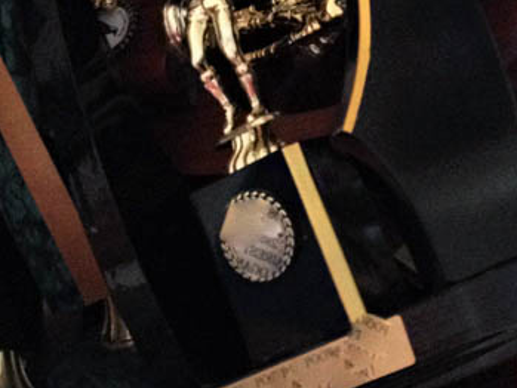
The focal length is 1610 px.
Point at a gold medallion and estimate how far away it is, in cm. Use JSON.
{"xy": [257, 236], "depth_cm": 64.8}
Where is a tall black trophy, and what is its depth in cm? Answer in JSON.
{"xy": [365, 182], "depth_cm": 65.5}
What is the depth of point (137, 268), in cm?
67.1
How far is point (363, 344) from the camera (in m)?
0.64
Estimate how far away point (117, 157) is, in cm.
68.6
